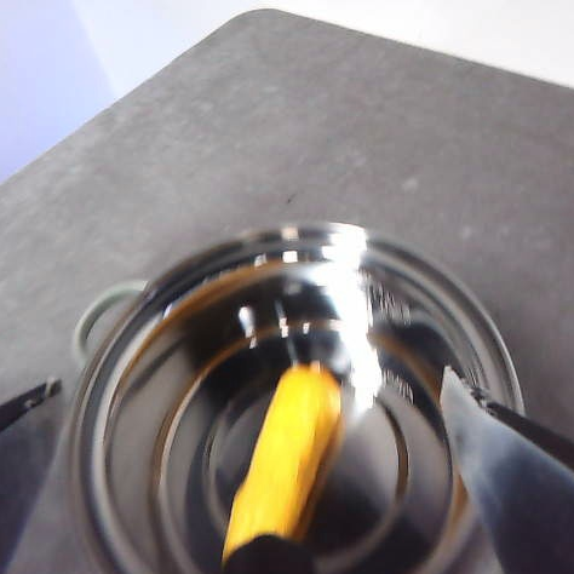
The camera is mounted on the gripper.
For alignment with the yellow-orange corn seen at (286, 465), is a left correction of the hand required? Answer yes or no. no
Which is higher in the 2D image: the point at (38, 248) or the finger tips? the point at (38, 248)
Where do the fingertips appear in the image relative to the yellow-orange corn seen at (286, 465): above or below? above
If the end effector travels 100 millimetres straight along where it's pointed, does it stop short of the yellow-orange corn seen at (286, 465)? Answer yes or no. yes
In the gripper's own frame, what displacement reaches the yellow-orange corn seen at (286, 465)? right by 16 millimetres, down by 135 millimetres and forward by 140 millimetres
